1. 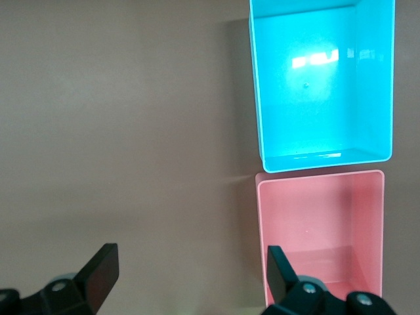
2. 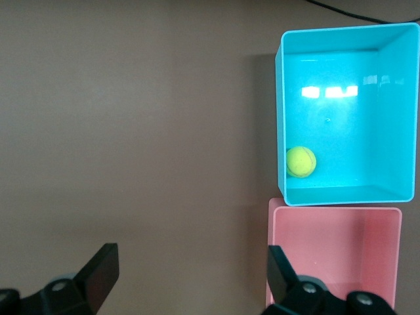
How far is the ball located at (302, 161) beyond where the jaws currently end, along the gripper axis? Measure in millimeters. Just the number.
359

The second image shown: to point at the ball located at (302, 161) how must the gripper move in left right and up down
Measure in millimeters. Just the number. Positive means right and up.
[+200, +11]

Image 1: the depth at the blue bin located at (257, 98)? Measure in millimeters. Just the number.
475

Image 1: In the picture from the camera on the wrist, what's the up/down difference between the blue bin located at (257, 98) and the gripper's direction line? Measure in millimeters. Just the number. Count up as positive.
+134

